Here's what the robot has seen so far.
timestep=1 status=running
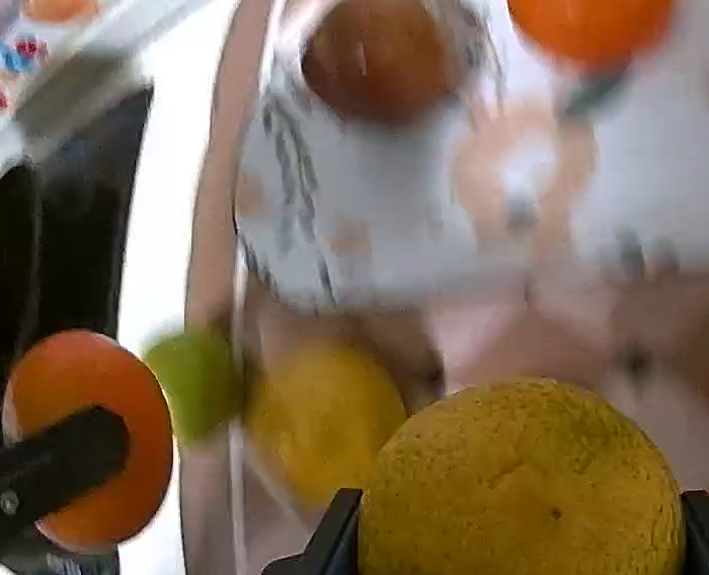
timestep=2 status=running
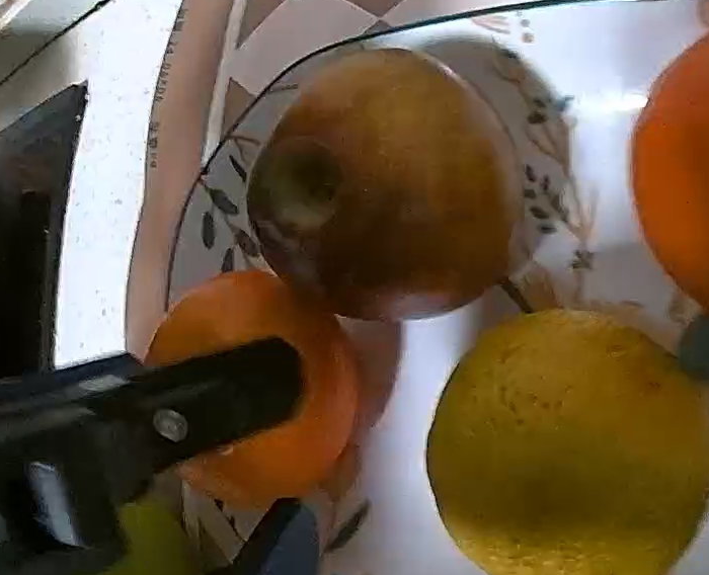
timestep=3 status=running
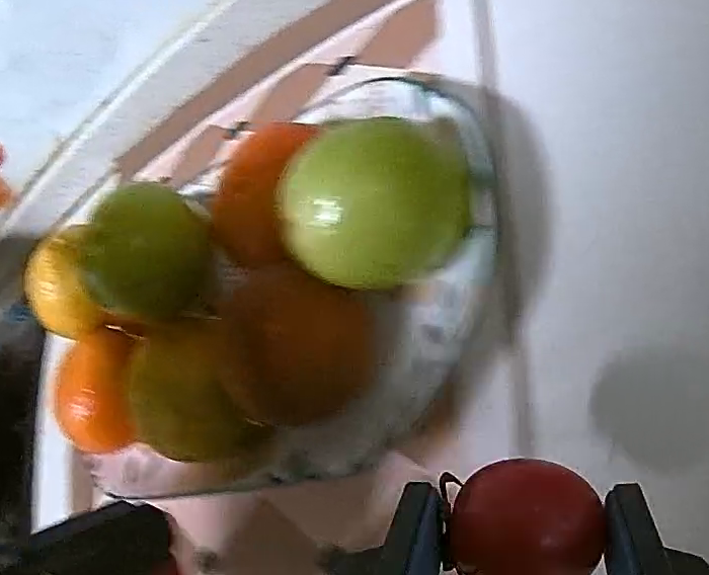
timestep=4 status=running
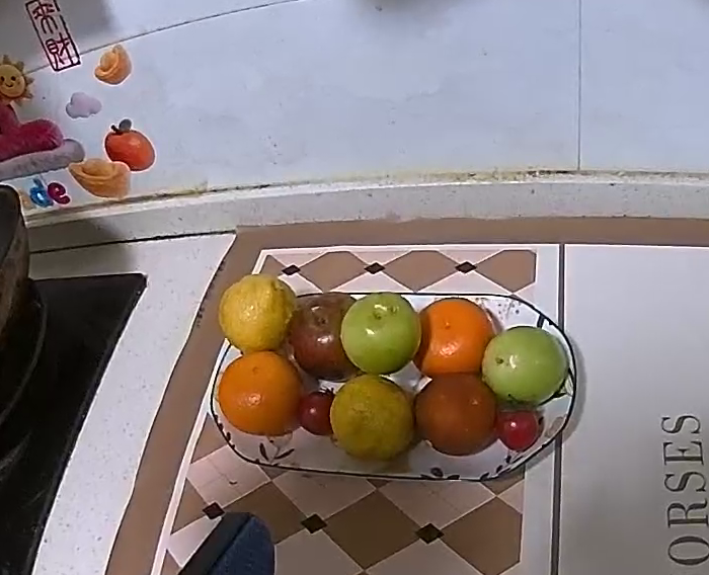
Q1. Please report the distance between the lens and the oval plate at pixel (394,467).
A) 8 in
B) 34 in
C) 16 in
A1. C) 16 in

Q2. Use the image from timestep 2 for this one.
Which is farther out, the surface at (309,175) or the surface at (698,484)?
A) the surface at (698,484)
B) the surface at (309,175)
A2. B) the surface at (309,175)

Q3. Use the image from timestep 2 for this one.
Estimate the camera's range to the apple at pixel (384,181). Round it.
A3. 5 in

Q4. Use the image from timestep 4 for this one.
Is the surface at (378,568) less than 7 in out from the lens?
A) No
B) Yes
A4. A) No

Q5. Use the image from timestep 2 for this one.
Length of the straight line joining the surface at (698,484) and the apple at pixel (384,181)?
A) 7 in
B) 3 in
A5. B) 3 in

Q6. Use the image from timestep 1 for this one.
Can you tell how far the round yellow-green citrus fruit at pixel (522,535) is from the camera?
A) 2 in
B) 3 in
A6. B) 3 in

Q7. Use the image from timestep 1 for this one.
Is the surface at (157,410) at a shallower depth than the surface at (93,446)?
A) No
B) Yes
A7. A) No

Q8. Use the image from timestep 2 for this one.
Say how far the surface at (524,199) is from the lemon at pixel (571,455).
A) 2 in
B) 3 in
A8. B) 3 in

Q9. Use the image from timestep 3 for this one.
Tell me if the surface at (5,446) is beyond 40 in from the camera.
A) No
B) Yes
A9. A) No

